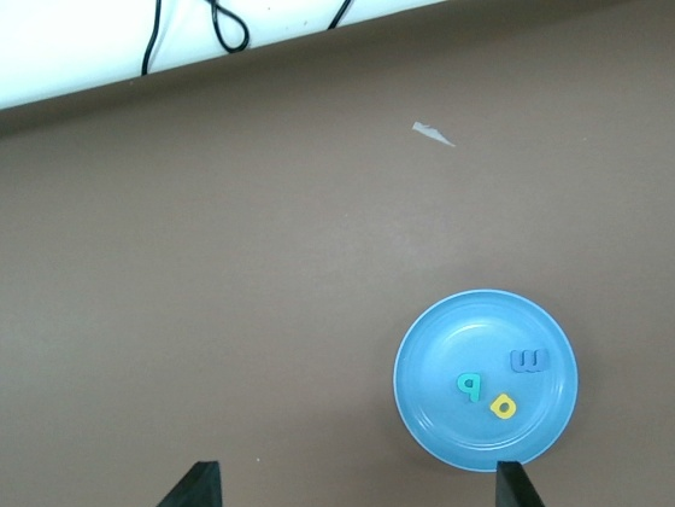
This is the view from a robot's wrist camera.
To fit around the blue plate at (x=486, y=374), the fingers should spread 19.7 centimeters.
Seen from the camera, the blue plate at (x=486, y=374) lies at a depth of 52.4 centimeters.
